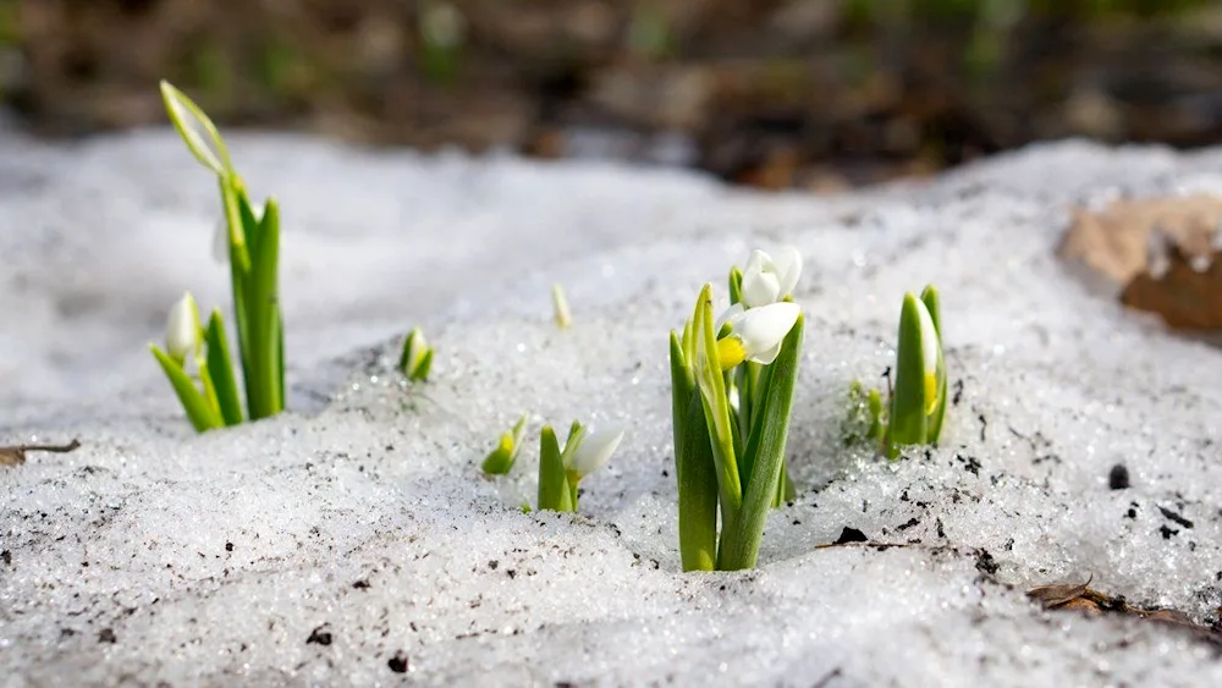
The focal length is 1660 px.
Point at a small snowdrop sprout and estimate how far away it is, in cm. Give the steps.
Location: (246, 284)
Opposite edges: (197, 105), (241, 420)
Size in the image = √((241 - 197)² + (420 - 105)²) = 318 px
True size ≈ 9.2 cm
Depth = focal length × true size / size in the image = 1660 × 9.2 / 318 = 48.0 cm
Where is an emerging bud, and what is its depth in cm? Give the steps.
Location: (183, 329)
Opposite edges: (180, 363), (186, 292)
Size in the image = √((186 - 180)² + (363 - 292)²) = 71 px
True size ≈ 2.0 cm
Depth = focal length × true size / size in the image = 1660 × 2.0 / 71 = 46.8 cm
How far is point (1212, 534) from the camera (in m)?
0.43
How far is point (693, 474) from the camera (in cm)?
39.6
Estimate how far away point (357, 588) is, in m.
0.39
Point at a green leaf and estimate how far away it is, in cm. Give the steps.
Location: (764, 455)
Opposite edges: (735, 570), (801, 315)
Size in the image = √((801 - 735)² + (570 - 315)²) = 263 px
True size ≈ 6.2 cm
Depth = focal length × true size / size in the image = 1660 × 6.2 / 263 = 39.1 cm
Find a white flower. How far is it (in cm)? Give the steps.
Location: (929, 356)
Opposite edges: (921, 301), (932, 412)
Size in the image = √((932 - 921)² + (412 - 301)²) = 112 px
True size ≈ 2.9 cm
Depth = focal length × true size / size in the image = 1660 × 2.9 / 112 = 43.0 cm
